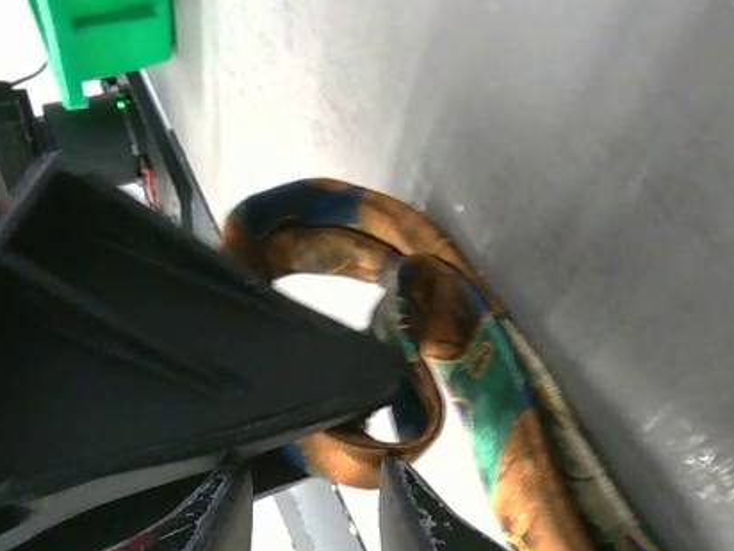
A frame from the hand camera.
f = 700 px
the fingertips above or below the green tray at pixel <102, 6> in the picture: below
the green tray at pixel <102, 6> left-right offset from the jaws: 10.3 centimeters left
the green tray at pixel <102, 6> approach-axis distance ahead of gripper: 26.0 centimeters
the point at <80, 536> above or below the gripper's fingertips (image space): below
